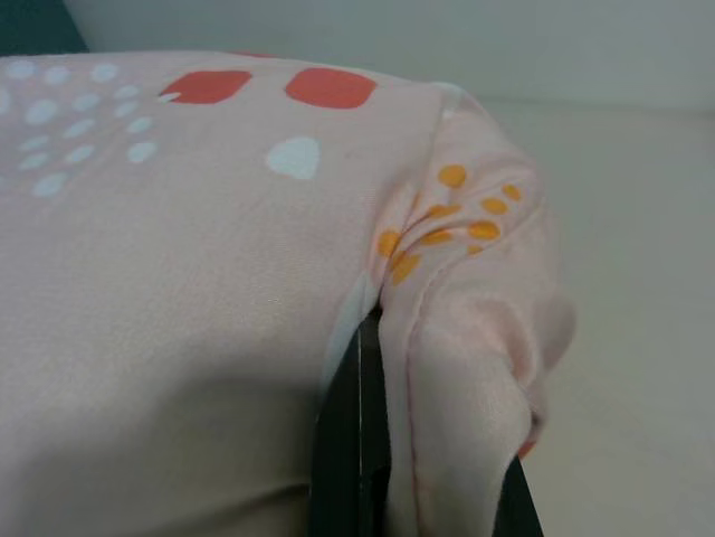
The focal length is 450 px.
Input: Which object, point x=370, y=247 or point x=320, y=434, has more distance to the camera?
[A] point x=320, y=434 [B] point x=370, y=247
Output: [B] point x=370, y=247
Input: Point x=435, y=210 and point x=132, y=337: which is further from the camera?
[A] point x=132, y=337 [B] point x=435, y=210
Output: [B] point x=435, y=210
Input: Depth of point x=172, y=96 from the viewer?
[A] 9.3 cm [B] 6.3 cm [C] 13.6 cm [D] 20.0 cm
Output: [C] 13.6 cm
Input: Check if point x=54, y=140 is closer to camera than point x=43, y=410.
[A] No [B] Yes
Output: [A] No
